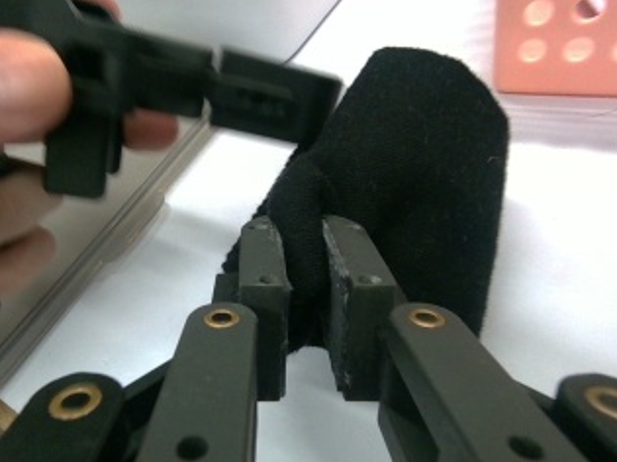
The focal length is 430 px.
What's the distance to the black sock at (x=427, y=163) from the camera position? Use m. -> 0.105
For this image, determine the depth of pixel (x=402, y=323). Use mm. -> 70
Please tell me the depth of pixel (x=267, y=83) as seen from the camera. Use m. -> 0.123
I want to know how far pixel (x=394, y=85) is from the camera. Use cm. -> 10.6
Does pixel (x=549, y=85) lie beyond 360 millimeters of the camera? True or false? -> false
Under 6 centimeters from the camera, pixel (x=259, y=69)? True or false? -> false
